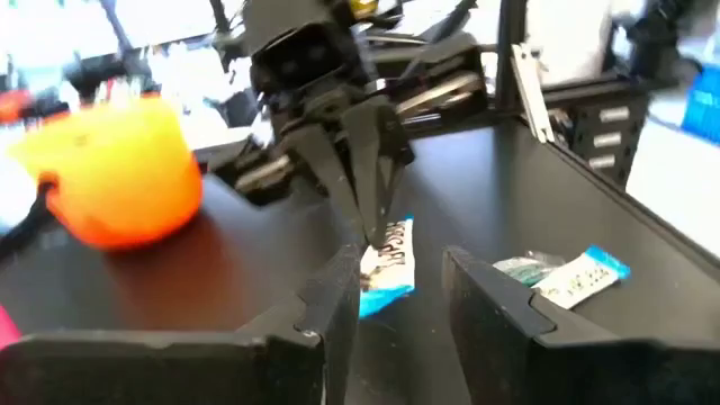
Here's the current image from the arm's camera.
[request] Is the surface at column 39, row 314 more than 20 cm from where the picture was taken? Answer yes or no.
[reply] yes
[request] ok so the surface at column 702, row 334 and the surface at column 636, row 237, which one is further away from the camera in this shot
[reply] the surface at column 636, row 237
[request] Please tell me the depth of the surface at column 485, row 192 as seen from the camera. Give it in cm. A rough figure will do.
[reply] 42 cm
[request] How much farther away does the surface at column 437, row 216 sit than the surface at column 402, row 149? Give it in cm. A rough figure will do.
[reply] 17 cm
[request] Tell me how far into the scene the surface at column 62, row 65 sits, measured from the camera. Give it in cm. A rough figure will do.
[reply] 268 cm
[request] Calculate the distance from the surface at column 437, row 216 to the surface at column 62, row 65. Give it in cm. A rough figure will do.
[reply] 343 cm
